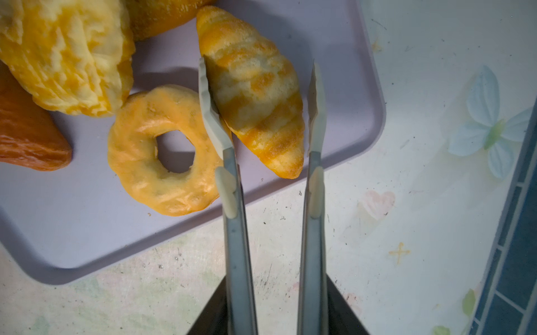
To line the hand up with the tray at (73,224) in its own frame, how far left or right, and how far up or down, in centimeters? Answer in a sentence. To center the tray at (73,224) on the tool axis, the gripper moves 19.9 cm to the left and 3.9 cm down.
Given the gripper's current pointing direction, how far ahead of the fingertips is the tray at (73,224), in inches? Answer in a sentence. Ignoring sideways offset, the tray at (73,224) is ahead of the fingertips along the gripper's pointing direction by 3.5 in.
